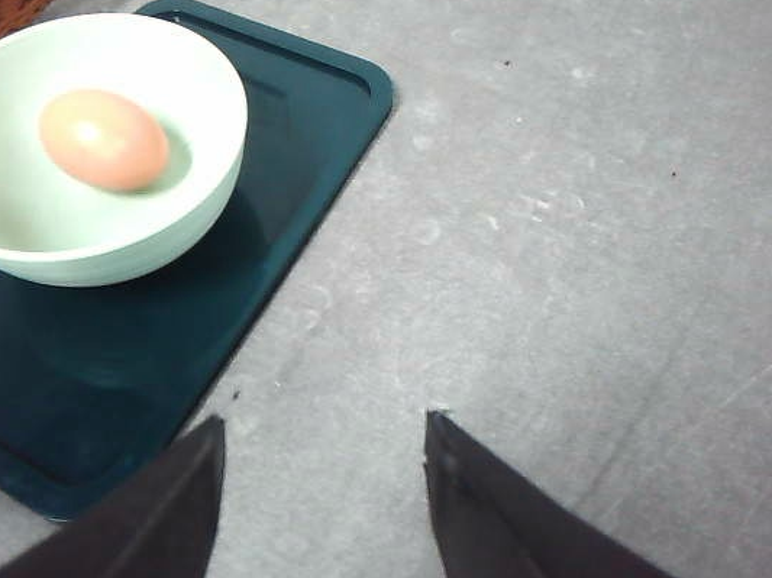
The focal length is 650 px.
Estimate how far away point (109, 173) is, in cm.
28.2
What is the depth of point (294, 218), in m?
0.304
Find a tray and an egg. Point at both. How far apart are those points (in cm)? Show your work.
Tray: at (51, 388), depth ~ 26.5 cm
Egg: at (99, 135), depth ~ 28.1 cm
Gap across the image ~ 10.7 cm
Depth gap = 28.1 - 26.5 = 1.6 cm
Straight-line distance = sqrt(gap across the image**2 + depth gap**2) = sqrt(10.7**2 + 1.6**2) = 10.8 cm
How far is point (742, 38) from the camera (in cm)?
37.5
